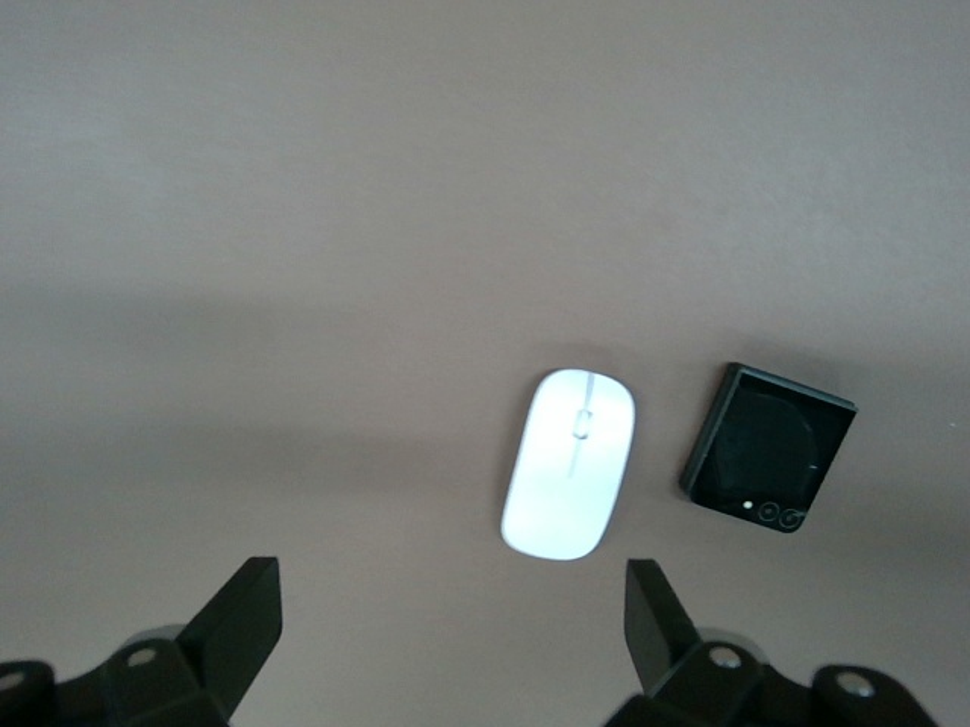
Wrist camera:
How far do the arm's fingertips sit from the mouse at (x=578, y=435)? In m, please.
0.165 meters
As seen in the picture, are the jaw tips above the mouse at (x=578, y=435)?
no
